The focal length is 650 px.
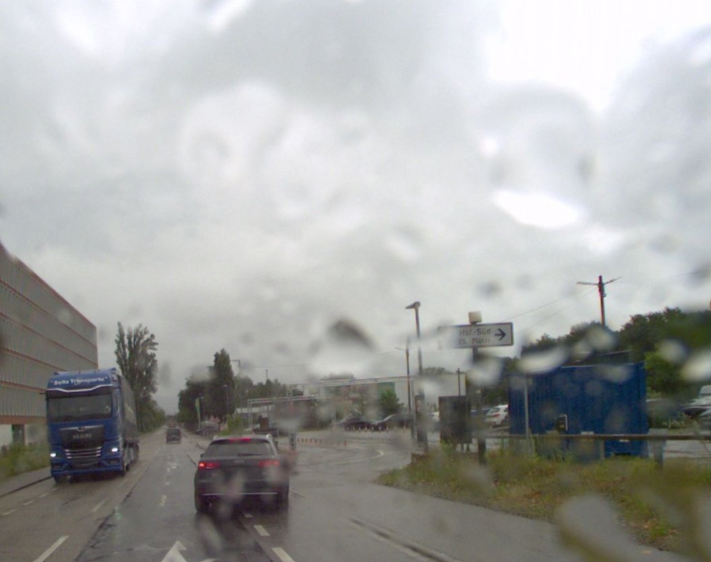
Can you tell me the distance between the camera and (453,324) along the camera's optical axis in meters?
15.0

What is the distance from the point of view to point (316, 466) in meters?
23.1

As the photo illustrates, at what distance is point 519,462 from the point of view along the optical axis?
13.4m

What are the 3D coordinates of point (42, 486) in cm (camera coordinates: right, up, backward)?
(-1038, -652, -1943)

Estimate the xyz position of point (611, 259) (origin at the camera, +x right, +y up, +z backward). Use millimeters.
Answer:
(4822, 254, -14723)

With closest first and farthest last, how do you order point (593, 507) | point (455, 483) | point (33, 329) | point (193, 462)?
1. point (593, 507)
2. point (193, 462)
3. point (455, 483)
4. point (33, 329)

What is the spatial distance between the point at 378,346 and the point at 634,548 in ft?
27.5

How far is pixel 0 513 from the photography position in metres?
12.1

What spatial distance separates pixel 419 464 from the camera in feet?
54.3

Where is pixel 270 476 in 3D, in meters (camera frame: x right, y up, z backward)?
(-1.44, -3.28, -10.90)

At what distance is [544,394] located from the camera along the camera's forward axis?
57.1ft

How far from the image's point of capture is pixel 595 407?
1692 centimetres

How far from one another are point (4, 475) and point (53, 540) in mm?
18893

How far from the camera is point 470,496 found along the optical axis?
11.7m

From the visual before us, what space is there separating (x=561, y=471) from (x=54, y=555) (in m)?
8.89

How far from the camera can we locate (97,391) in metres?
21.1

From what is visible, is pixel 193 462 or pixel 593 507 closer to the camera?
pixel 593 507

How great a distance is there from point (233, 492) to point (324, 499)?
2772 mm

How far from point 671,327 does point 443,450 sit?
731 centimetres

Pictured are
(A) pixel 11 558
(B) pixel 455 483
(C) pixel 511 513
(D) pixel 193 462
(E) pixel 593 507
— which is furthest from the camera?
(B) pixel 455 483

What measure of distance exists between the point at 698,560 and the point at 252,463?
659cm

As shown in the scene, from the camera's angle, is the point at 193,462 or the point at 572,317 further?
the point at 572,317

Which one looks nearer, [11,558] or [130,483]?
[11,558]
